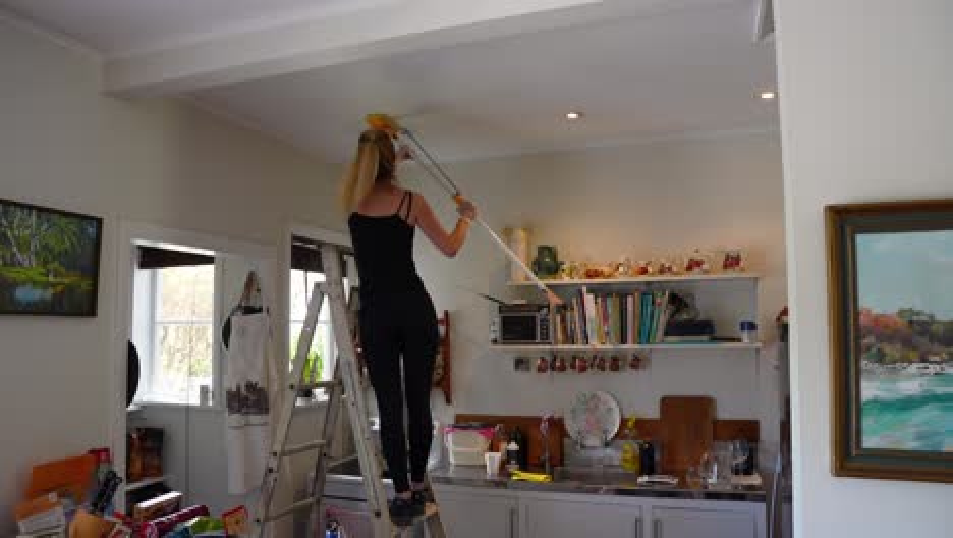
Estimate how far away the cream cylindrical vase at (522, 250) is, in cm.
400.4
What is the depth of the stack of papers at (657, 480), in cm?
345.5
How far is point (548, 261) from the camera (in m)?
3.934
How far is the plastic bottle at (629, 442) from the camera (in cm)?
374.8
